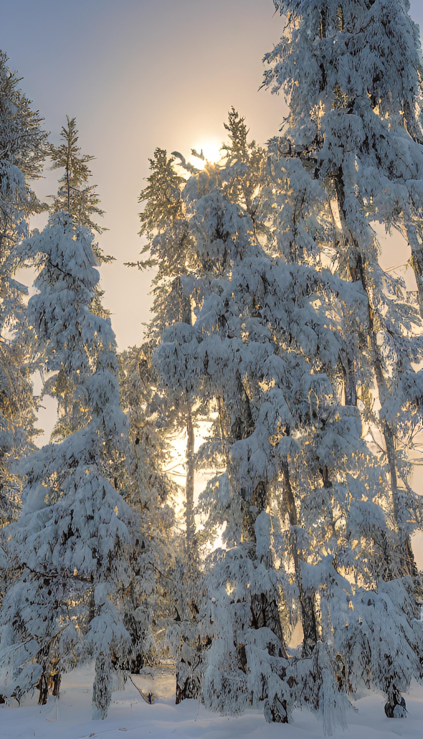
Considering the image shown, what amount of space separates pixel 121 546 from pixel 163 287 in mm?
11349

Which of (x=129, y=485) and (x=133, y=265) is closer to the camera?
(x=129, y=485)

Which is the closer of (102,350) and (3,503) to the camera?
(102,350)

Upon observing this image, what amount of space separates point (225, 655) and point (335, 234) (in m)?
7.52

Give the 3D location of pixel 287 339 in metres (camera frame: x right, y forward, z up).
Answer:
(1.29, 7.59, 0.52)

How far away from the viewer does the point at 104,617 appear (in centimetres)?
669

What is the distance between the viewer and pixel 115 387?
7.77 m

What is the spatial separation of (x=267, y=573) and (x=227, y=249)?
5560 mm

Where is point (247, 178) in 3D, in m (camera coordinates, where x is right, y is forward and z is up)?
(0.74, 9.21, 3.96)

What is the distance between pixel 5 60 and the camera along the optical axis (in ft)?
37.0

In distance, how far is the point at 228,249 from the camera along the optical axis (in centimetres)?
832

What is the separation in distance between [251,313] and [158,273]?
386 inches

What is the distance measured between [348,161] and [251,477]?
589 centimetres

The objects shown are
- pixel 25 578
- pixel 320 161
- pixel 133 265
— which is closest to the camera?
pixel 25 578

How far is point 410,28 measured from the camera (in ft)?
25.6

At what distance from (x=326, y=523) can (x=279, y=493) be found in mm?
1045

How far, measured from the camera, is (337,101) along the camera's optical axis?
860cm

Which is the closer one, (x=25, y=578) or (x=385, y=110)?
(x=25, y=578)

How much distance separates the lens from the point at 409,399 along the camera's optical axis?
7176mm

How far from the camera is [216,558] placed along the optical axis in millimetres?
6613

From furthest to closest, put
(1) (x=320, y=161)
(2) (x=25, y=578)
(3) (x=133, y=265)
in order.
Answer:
(3) (x=133, y=265) > (1) (x=320, y=161) > (2) (x=25, y=578)

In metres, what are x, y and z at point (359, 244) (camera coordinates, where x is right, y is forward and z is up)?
(2.58, 7.73, 2.18)

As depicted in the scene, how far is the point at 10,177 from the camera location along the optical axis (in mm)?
9891
